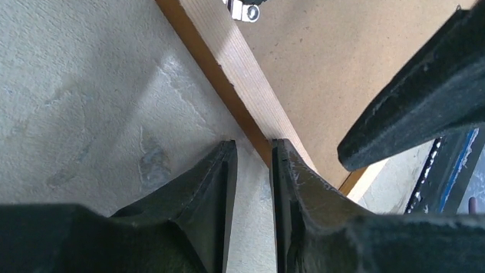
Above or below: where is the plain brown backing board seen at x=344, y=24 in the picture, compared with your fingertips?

Above

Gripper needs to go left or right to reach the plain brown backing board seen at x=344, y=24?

Right

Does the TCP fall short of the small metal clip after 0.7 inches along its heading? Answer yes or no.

Yes

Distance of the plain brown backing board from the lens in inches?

7.0 inches

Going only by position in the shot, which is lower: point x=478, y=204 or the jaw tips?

Point x=478, y=204

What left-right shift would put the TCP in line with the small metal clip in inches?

0.1 inches to the left

